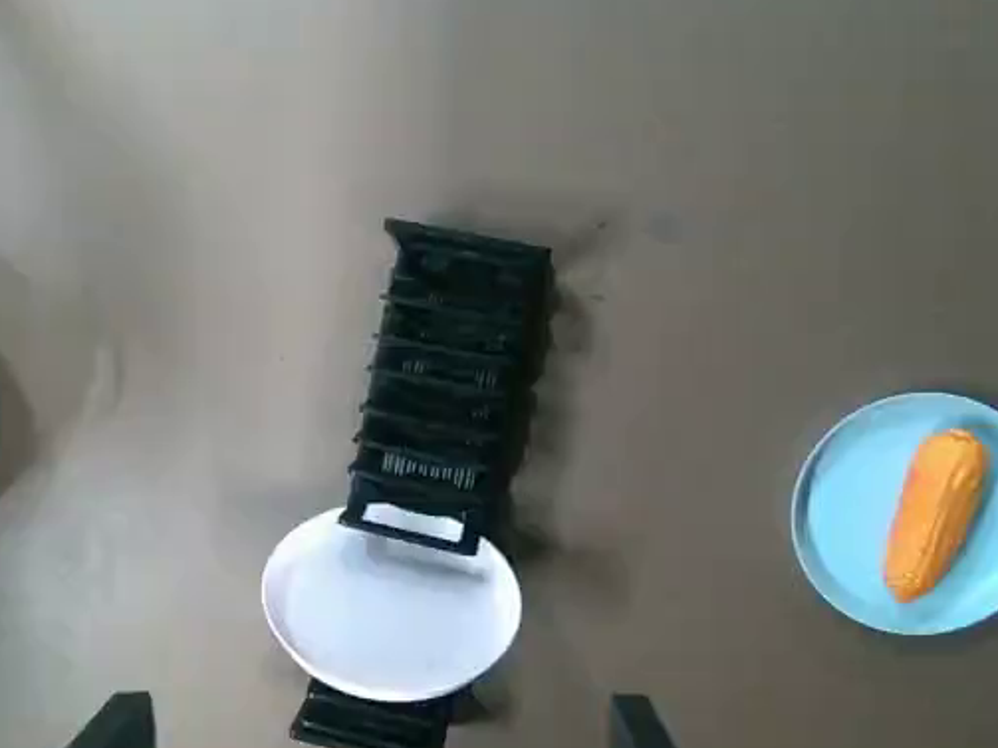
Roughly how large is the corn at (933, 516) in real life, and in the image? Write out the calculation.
True size ≈ 13.3 cm
Edges: (905, 601), (962, 432)
Apparent size = √((962 − 905)² + (601 − 432)²) = 178 px
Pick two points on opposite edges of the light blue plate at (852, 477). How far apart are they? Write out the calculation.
True size ≈ 18.5 cm
Edges: (923, 393), (923, 633)
Apparent size = 633 − 393 = 240 px
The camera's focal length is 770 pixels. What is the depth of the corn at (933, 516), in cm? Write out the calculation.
Distance = focal length × true size / apparent size = 770 × 13.3 / 178 = 57.5 cm
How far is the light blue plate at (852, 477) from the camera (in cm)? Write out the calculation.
Distance = focal length × true size / apparent size = 770 × 18.5 / 240 = 59.4 cm
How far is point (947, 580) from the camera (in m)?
0.587
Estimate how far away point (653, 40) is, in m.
0.573
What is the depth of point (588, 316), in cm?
60.1
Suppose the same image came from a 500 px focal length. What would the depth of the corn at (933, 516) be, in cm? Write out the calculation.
Distance = focal length × true size / apparent size = 500 × 13.3 / 178 = 37.4 cm
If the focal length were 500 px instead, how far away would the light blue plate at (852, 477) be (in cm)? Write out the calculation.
Distance = focal length × true size / apparent size = 500 × 18.5 / 240 = 38.5 cm
